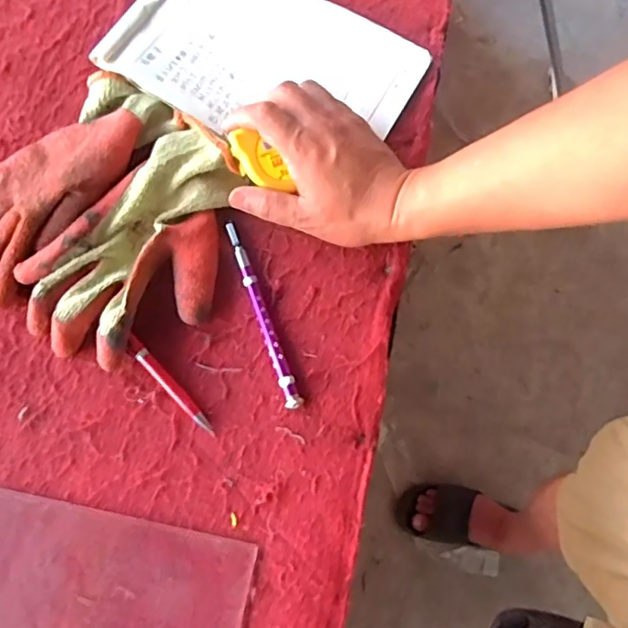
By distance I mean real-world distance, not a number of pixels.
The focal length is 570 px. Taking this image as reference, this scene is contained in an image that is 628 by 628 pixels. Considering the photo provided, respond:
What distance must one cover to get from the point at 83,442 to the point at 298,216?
0.816ft

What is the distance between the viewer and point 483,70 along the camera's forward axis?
1.563m

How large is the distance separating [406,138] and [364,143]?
89 mm

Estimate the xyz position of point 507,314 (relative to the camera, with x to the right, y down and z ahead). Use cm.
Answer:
(46.5, 0.0, 138.4)

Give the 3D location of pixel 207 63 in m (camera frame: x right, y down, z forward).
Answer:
(-0.099, -0.233, 0.527)

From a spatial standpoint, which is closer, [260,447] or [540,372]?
[260,447]

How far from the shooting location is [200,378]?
1.557 feet

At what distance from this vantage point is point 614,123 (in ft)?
1.108

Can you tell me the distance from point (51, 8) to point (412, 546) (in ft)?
3.789

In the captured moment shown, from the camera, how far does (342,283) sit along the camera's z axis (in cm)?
49.4

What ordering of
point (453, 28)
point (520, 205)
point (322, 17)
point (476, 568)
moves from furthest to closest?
point (453, 28)
point (476, 568)
point (322, 17)
point (520, 205)

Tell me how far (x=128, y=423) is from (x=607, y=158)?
1.281ft

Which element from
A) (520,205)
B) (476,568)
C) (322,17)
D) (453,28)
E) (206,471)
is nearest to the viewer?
(520,205)

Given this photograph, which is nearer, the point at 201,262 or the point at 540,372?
the point at 201,262

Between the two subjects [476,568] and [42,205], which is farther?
[476,568]

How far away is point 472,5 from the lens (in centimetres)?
164.3

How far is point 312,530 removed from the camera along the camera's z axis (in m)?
0.446

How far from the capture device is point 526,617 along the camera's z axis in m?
0.887

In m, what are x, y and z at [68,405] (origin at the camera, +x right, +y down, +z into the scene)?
(-0.197, 0.073, 0.460)

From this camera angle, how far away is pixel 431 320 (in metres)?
1.360

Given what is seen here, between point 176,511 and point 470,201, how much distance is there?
325 millimetres

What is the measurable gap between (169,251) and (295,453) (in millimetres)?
194

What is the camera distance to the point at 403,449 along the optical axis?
1.296 m
